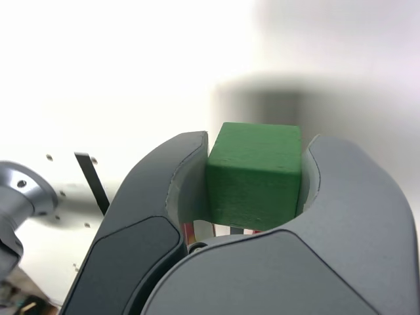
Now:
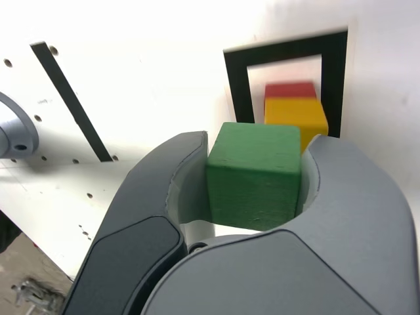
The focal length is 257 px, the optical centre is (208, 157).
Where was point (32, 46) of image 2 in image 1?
[76, 153]
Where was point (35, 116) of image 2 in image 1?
[61, 192]
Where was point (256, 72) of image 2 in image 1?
hidden
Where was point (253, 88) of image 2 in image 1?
hidden
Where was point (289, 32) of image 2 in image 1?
hidden
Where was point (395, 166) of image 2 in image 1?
hidden
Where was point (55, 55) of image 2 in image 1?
[94, 163]
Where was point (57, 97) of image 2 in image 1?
[85, 185]
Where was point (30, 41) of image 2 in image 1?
[74, 149]
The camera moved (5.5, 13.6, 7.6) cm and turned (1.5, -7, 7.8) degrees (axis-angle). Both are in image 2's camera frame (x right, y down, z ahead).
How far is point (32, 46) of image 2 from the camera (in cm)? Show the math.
In image 1: (76, 153)
Lens distortion: small
Corrected for the turn = (76, 153) rotated by (-1.5, 7, -7.8) degrees = (114, 175)
Parallax in y = 175 - 46 = 129 px
Pixels from centre = 175 - 157 = 18 px
Depth = (focal length * move down - pixels from centre * move ahead) / parallax = (257 * 13.6 - 18 * 7.6) / 129 = (3495.2 - 136.8) / 129 = 3358.4 / 129 = 26.0 cm
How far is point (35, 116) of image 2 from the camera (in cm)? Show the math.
In image 1: (61, 192)
Lens distortion: small
Corrected for the turn = (61, 192) rotated by (-1.5, 7, -7.8) degrees = (106, 213)
Parallax in y = 213 - 116 = 97 px
Pixels from centre = 213 - 157 = 56 px
Depth = (focal length * move down - pixels from centre * move ahead) / parallax = (257 * 13.6 - 56 * 7.6) / 97 = (3495.2 - 425.6) / 97 = 3069.6 / 97 = 31.6 cm
